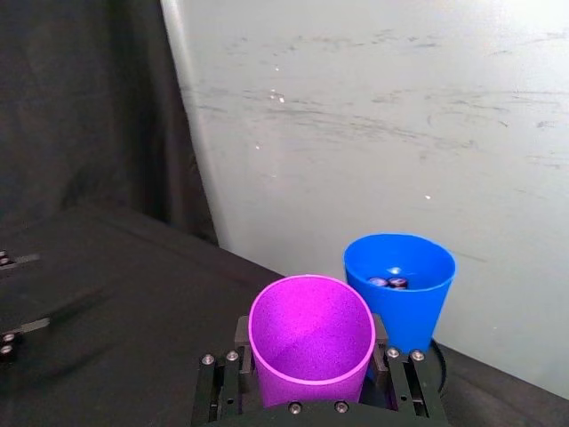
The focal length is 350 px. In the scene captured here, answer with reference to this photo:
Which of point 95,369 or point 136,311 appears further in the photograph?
point 136,311

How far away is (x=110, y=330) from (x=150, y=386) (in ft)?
0.353

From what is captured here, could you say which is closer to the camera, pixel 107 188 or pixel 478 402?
pixel 478 402

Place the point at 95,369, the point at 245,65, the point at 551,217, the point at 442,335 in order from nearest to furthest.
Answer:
1. the point at 95,369
2. the point at 551,217
3. the point at 442,335
4. the point at 245,65

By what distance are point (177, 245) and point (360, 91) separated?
403mm

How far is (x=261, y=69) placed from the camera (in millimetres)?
724

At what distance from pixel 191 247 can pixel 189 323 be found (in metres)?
0.174

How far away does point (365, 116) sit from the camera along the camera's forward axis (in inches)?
24.04

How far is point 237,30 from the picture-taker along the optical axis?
0.724m

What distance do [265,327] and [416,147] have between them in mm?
493

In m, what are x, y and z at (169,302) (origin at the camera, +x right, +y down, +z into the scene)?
(-0.148, 0.113, 0.450)

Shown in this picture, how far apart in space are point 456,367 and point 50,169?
77.0cm

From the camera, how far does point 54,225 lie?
66.5 centimetres

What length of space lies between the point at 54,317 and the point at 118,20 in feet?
1.956

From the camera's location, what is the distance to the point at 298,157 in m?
0.751

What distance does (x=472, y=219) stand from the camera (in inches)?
21.89

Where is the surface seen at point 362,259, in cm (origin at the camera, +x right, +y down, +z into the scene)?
(5.1, 2.9, 22.6)

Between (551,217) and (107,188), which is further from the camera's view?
(107,188)

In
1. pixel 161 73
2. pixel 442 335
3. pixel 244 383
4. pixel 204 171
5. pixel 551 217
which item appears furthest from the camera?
pixel 204 171

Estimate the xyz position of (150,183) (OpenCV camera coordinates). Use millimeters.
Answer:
(-330, -75, 866)

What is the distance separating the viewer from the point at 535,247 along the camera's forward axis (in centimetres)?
51.1

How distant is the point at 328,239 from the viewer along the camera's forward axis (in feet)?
2.579

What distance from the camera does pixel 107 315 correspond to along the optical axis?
1.422ft
